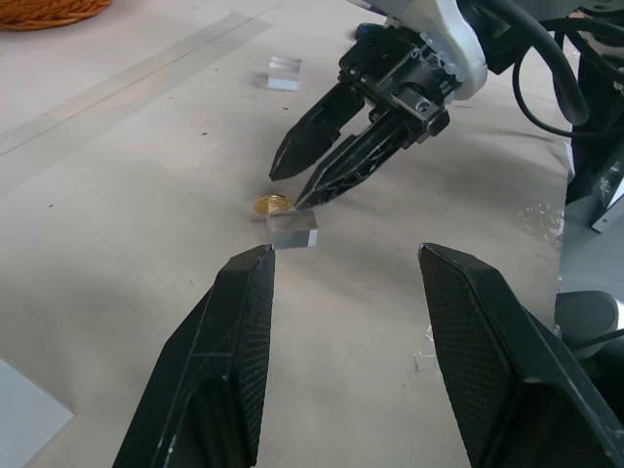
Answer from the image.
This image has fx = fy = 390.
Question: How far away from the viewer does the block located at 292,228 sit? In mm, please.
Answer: 241

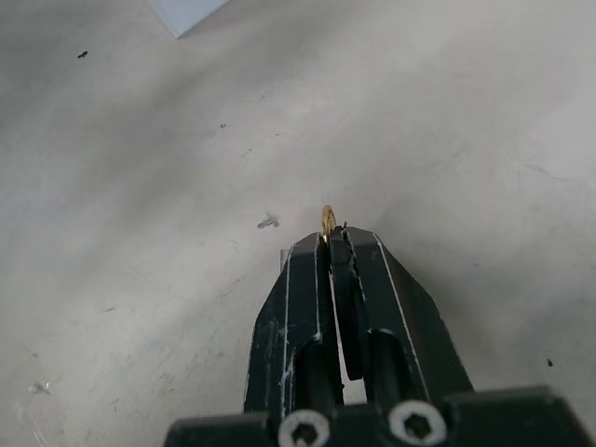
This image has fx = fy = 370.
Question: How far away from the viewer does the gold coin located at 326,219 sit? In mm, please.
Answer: 115

